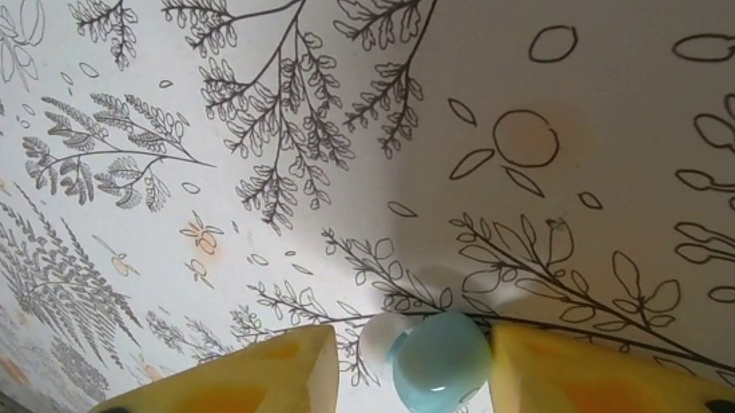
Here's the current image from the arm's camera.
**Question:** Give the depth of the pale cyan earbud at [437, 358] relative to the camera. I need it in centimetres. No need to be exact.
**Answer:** About 9 cm.

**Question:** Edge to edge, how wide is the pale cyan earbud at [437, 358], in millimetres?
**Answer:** About 21 mm.

